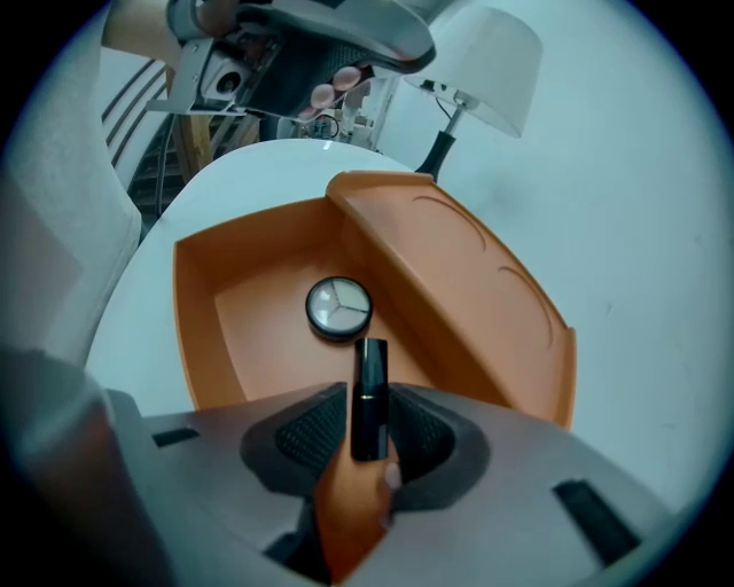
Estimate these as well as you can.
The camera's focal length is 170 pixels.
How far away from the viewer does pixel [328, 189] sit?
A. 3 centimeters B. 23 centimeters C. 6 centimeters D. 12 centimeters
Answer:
D. 12 centimeters
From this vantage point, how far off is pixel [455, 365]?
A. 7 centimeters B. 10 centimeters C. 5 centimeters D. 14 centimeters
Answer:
B. 10 centimeters
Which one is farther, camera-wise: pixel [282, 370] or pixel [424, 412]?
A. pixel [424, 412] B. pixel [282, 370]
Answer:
B. pixel [282, 370]
